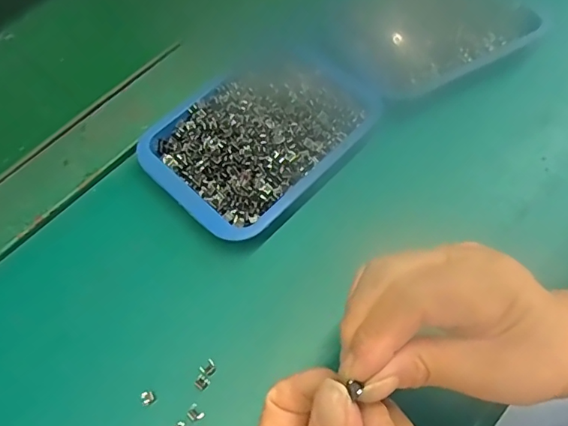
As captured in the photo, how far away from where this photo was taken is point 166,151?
0.356 m

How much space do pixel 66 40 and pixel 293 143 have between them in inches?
9.48

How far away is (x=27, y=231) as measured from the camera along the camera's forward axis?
34.4cm

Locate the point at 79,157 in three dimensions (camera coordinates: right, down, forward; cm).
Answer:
(-15.3, -4.2, 36.6)

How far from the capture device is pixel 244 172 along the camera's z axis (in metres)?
0.328

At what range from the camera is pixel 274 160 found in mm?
332

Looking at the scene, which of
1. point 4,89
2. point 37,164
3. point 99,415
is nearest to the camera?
point 99,415

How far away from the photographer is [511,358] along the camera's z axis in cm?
19.9

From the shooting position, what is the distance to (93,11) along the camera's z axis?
44.9 centimetres

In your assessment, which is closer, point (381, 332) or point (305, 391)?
point (381, 332)

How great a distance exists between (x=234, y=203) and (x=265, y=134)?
0.171 ft

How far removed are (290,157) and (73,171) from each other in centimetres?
16.2

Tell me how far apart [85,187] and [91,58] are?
12.9 centimetres

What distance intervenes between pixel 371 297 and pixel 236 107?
19.7 centimetres

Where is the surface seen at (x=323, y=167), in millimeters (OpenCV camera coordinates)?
(27, -31, 334)

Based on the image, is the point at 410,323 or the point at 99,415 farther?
the point at 99,415

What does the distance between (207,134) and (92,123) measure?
97 mm

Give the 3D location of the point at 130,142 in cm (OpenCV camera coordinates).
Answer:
(-11.7, -5.4, 37.4)

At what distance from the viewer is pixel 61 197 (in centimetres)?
35.5

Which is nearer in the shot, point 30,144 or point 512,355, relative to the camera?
point 512,355

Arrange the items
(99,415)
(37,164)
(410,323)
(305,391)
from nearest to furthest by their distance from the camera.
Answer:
(410,323), (305,391), (99,415), (37,164)

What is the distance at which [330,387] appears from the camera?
0.620 ft

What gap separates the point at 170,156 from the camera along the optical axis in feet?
1.151
